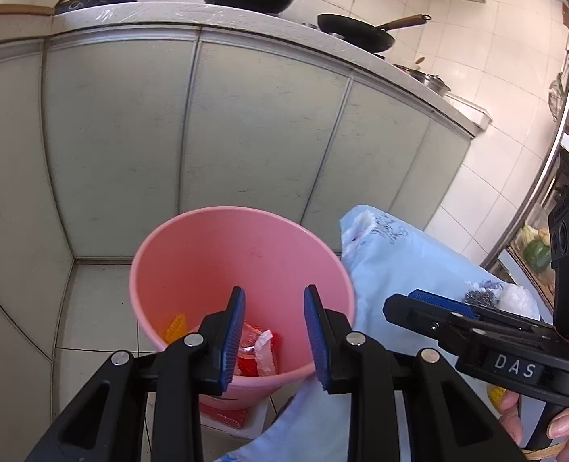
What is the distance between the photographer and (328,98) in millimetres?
576

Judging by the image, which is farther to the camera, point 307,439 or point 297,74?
point 297,74

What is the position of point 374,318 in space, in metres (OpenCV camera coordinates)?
(0.096, 0.092, 0.241)

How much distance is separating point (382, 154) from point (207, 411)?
32.83 inches

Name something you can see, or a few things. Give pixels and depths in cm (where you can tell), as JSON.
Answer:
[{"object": "pink bin", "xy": [205, 264], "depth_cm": 32.7}, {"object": "red-and-white wrapper", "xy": [258, 350]}]

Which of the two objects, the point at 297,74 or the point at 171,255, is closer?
the point at 171,255

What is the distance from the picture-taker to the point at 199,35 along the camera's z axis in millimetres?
379

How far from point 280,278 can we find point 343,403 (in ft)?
0.709

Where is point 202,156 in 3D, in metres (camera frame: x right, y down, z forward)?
(-0.203, -0.185, 0.573)

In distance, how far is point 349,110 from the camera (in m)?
0.618

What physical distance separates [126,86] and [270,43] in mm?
333

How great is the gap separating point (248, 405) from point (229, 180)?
1.749 ft

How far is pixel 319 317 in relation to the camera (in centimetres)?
9.5

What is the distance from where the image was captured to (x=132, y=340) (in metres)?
0.534

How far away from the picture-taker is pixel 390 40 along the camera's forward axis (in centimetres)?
64.6

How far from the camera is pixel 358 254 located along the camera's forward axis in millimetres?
324

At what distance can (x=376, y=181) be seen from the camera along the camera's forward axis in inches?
32.66

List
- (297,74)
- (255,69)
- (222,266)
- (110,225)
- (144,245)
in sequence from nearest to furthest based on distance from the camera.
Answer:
(144,245), (222,266), (255,69), (297,74), (110,225)
